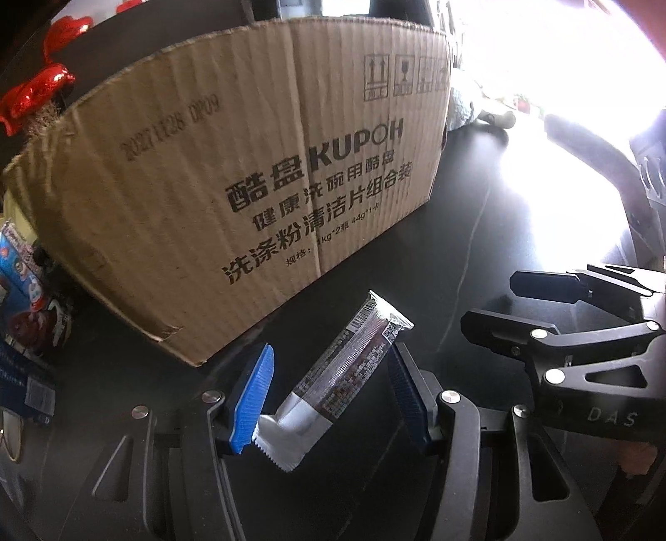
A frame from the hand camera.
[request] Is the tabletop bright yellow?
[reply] No, the tabletop is dark, with faint pale veins.
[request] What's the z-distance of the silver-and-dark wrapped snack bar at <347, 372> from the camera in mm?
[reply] 121 mm
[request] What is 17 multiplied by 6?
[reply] 17 multiplied by 6 is 102.
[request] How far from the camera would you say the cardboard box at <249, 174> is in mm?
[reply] 85 mm
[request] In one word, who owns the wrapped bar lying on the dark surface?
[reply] Unknown
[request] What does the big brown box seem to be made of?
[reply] It seems to be made of corrugated cardboard.
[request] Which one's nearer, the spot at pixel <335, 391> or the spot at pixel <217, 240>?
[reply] The spot at pixel <217, 240>
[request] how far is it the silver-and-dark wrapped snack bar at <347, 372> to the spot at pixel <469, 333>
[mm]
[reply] 66 mm
